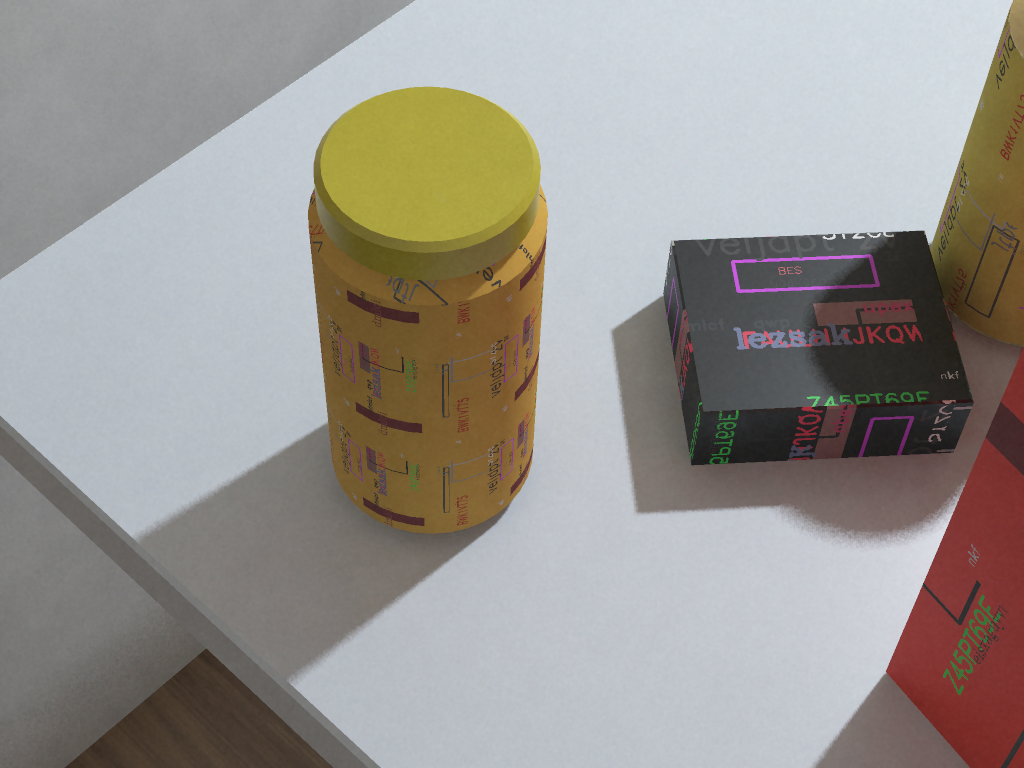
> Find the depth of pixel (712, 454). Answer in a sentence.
The distance between the camera and pixel (712, 454) comes out to 57.0cm.
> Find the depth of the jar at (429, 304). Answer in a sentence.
The distance between the camera and the jar at (429, 304) comes out to 45.9cm.
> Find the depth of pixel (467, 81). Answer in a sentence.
The distance between the camera and pixel (467, 81) comes out to 68.0cm.
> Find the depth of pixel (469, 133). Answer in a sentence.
The distance between the camera and pixel (469, 133) comes out to 46.9cm.
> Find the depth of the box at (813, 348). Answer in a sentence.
The distance between the camera and the box at (813, 348) comes out to 56.8cm.
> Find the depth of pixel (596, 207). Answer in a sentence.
The distance between the camera and pixel (596, 207) comes out to 64.3cm.
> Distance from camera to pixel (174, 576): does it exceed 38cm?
Yes.
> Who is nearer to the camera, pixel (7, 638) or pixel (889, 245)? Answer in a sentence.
In the depth comparison of pixel (7, 638) and pixel (889, 245), the closer one is pixel (889, 245).
